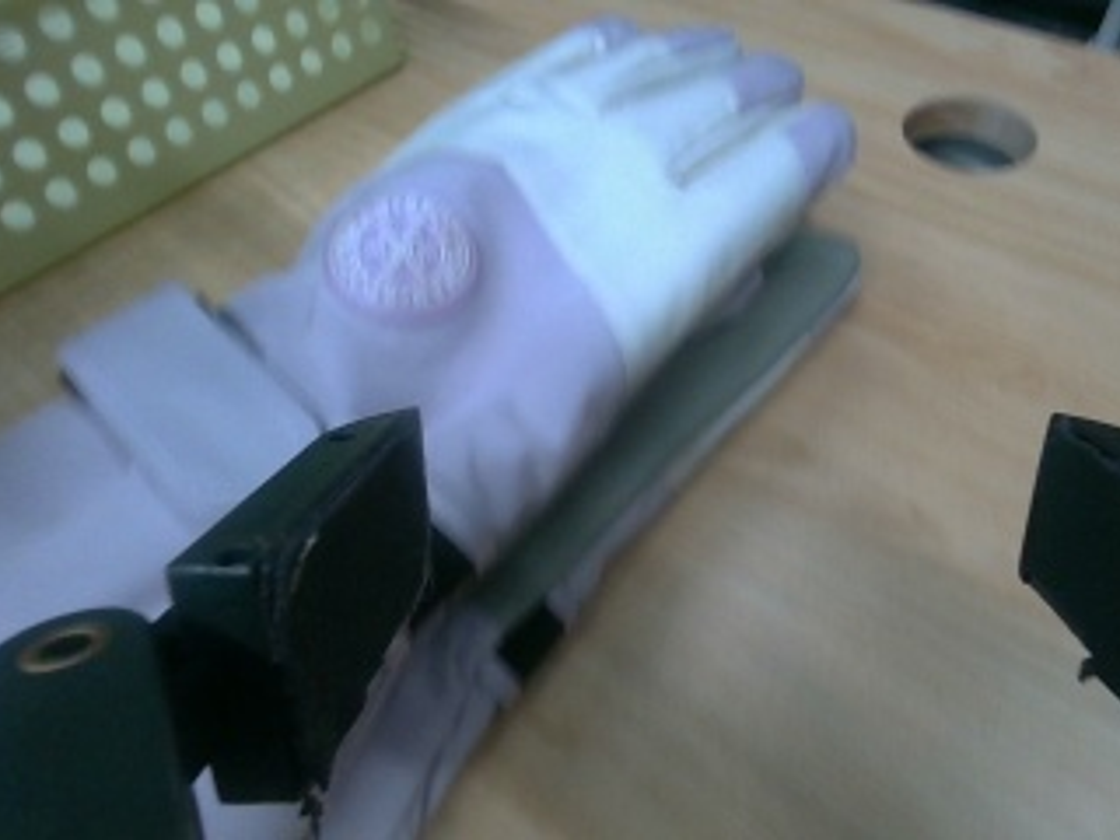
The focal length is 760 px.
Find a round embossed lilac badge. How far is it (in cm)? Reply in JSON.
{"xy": [400, 250], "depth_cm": 15.2}
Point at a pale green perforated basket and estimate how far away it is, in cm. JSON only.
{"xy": [124, 92], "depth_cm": 25.9}
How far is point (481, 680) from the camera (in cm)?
15.7
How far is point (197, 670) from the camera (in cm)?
6.4
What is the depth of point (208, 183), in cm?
29.7
